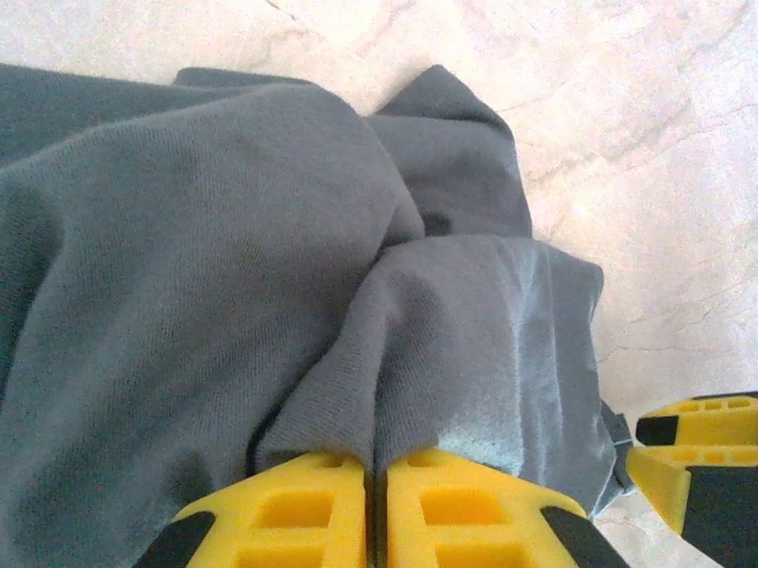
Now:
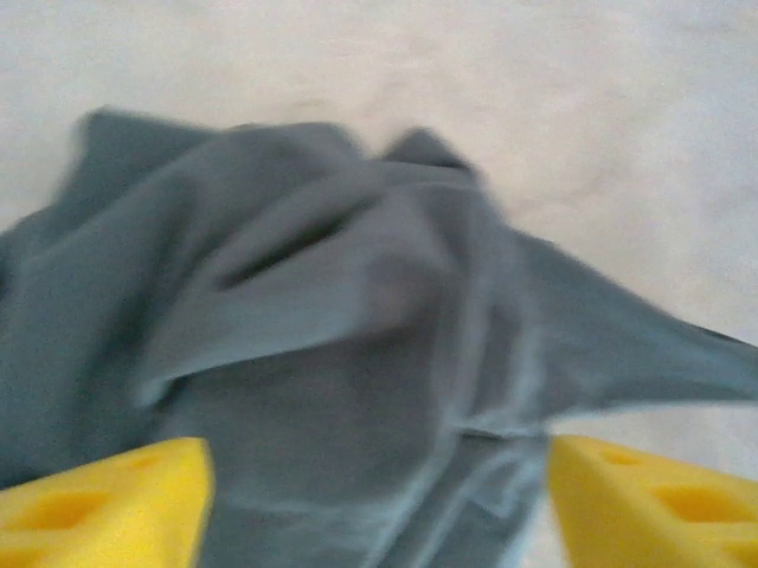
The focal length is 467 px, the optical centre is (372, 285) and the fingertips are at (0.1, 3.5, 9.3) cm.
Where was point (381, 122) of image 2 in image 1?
[379, 58]
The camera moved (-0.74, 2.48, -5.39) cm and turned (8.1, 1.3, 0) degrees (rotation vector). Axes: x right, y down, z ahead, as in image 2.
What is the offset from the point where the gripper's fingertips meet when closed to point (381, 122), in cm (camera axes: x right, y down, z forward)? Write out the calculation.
Same point in image 1: (379, 58)
Lens distortion: small
Without the rotation = (379, 58) rotated by (-8.1, -1.3, 0) degrees = (368, 135)
Disparity in x = 368 - 381 = -13 px
Pixels from centre = 368 - 372 = -4 px
Depth = (focal length * move right - pixels from centre * move ahead) / disparity = (467 * (-0.74) - (-4) * (-5.39)) / (-13) = (-345.58 - 21.56) / (-13) = -367.14 / (-13) = 28.2 cm
Right of the camera = (x - centre x) * depth / focal length = (381 - 372) * 28.2 / 467 = 0.5 cm
Down from the camera = (y - centre y) * depth / focal length = (122 - 285) * 28.2 / 467 = -9.8 cm
Offset = (right, down, depth) - fingertips = (0.5, -9.8, 28.2) - (0.1, 3.5, 9.3) = (0.4, -13.3, 18.9) cm
Between the fingers? no
